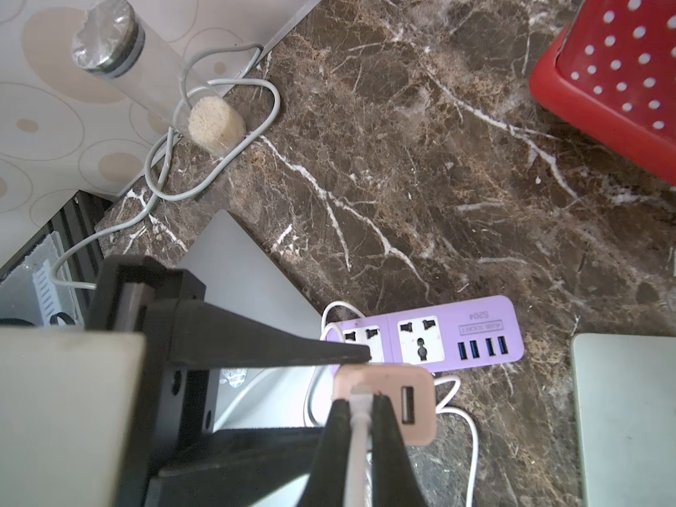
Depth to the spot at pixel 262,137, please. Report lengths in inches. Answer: 15.1
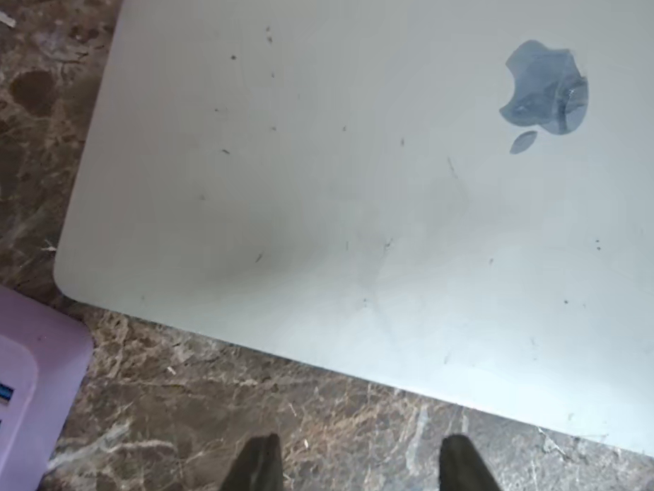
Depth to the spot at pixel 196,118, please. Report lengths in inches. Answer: 6.5
